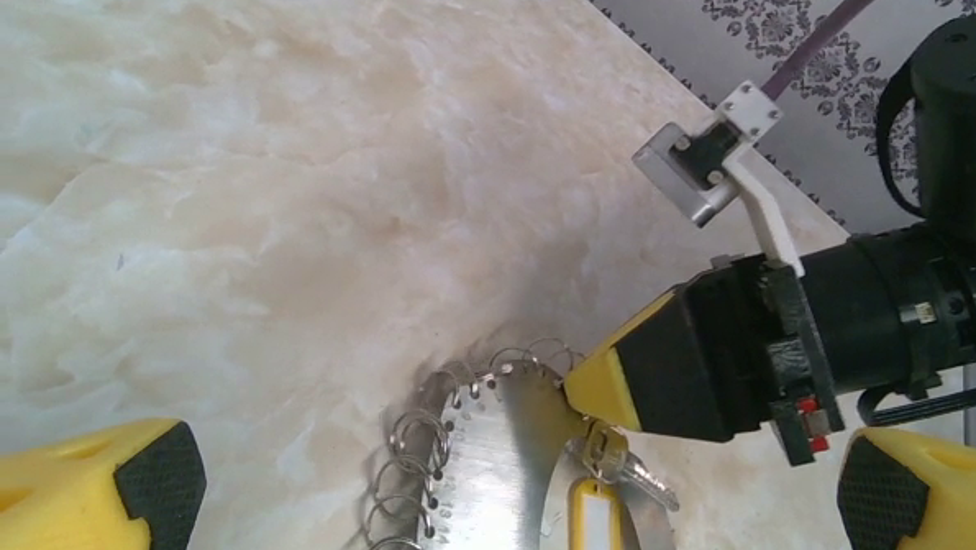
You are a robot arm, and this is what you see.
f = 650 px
Horizontally in the frame, is the hand to the right or left of the key seen at <643, 476>?
Left.
With a reach of 20 in from the fingertips, would the gripper be unable to touch the yellow tag seen at <597, 539> without moving the arm? Yes or no?
No.
Is 13 in of forward travel too little to carry the fingertips to the point where they line up with the key seen at <643, 476>? Yes or no?
No.
